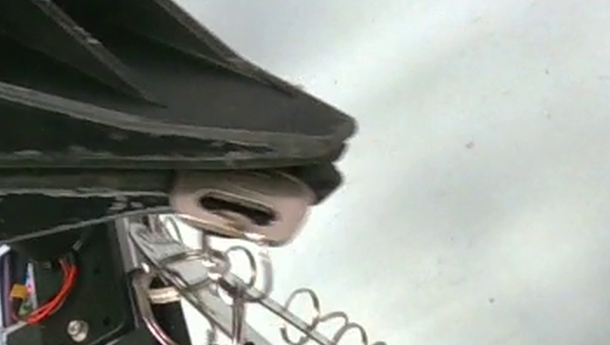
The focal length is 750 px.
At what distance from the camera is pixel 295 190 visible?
0.478 ft

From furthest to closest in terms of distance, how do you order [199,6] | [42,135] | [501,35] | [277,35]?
[199,6] > [277,35] > [501,35] > [42,135]

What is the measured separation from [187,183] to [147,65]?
29mm

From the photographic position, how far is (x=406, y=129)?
0.446m

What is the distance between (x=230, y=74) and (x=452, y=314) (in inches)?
10.12

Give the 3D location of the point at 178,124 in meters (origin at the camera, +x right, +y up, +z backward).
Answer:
(-0.023, 0.009, -0.137)

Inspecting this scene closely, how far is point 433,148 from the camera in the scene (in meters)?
0.433

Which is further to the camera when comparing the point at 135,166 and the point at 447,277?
the point at 447,277

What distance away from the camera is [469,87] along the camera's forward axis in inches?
17.35

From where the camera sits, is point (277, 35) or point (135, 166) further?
point (277, 35)

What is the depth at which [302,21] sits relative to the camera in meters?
0.525

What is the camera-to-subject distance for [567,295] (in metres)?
0.361

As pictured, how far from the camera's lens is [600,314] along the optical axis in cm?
35.1

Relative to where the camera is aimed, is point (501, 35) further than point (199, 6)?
No

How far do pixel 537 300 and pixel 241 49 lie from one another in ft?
0.911

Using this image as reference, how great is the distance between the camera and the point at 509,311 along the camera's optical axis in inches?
14.54

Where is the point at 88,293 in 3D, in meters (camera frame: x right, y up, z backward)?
(-0.145, -0.080, -0.483)

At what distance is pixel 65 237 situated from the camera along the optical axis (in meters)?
0.498

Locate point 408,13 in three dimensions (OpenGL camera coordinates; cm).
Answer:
(6.2, 9.7, -48.7)

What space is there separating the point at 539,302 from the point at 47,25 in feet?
0.937

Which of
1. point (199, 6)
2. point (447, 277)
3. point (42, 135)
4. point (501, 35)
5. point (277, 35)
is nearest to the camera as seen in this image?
point (42, 135)

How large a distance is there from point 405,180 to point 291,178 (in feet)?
0.951

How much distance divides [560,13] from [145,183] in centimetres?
35.2
